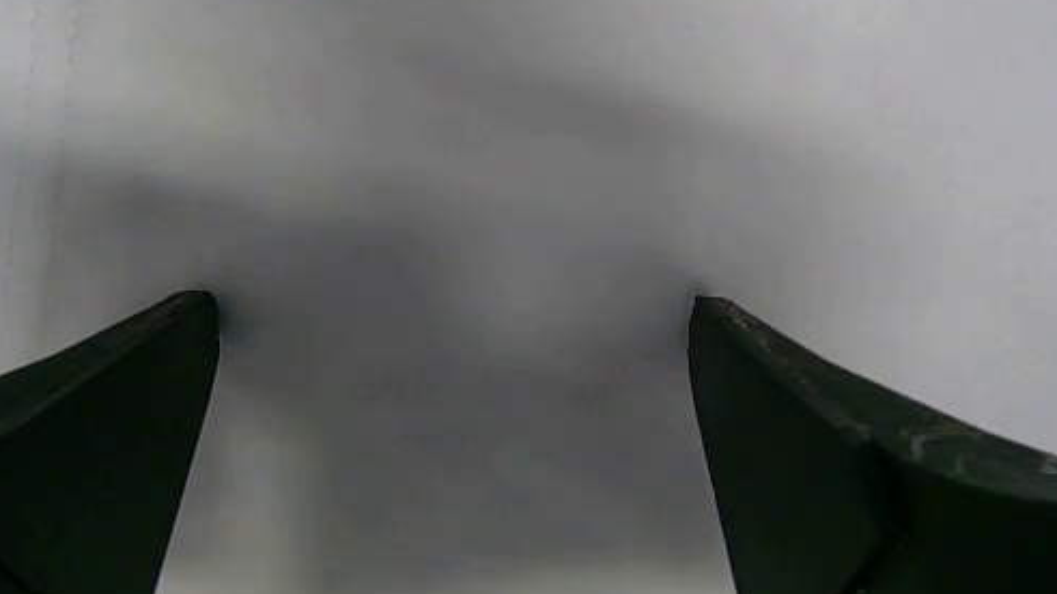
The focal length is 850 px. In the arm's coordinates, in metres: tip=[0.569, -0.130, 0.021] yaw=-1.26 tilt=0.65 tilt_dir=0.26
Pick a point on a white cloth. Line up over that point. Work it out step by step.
White cloth: at (459, 33)
Spot straight below the gripper: (448, 309)
Offset right in the picture ~ 0.002 m
Offset up in the picture ~ 0.049 m
Picture right, in the arm's axes = (cos(yaw), sin(yaw)) = (cos(-1.26), sin(-1.26)) = (0.306, -0.952)
Picture up, in the arm's axes = (-sin(yaw), cos(yaw)) = (0.952, 0.306)
Move = offset right * picture right + offset up * picture up = 0.002 * (0.306, -0.952) + 0.049 * (0.952, 0.306) = (0.047, 0.013) m
New position = tip + move = (0.569, -0.130) + (0.047, 0.013) = (0.616, -0.117) m
Length of the move = sqrt(0.047**2 + 0.013**2) = 0.049 m
Lined up to begin with (within 0.02 m)? 0.049 >= 0.02, so no
